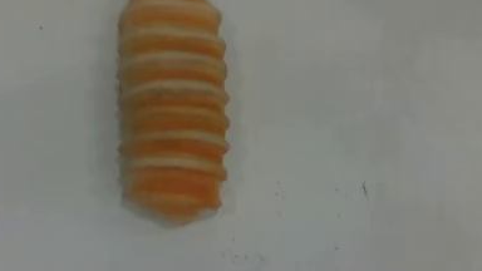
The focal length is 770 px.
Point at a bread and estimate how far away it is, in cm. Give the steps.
Pixel: (173, 100)
Edge pixels: (119, 103), (228, 101)
Apparent size = √((228 - 119)² + (103 - 101)²) = 109 px
Real size ≈ 5.9 cm
Distance from the camera = focal length × real size / apparent size = 770 × 5.9 / 109 = 41.7 cm
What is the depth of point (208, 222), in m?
0.43
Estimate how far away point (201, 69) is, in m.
0.41
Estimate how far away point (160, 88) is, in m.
0.40
